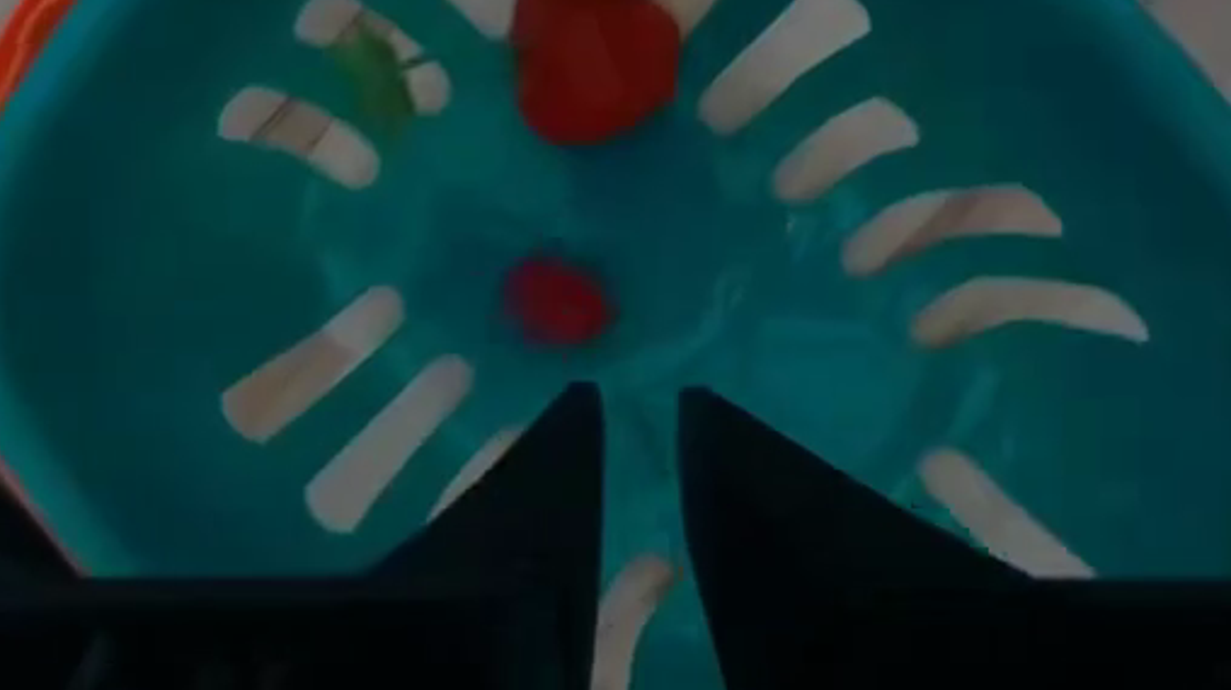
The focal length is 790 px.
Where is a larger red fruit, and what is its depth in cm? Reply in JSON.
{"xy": [597, 35], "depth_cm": 18.0}
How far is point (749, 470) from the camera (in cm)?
7.8
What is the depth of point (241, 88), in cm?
15.7
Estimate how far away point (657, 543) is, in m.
0.215
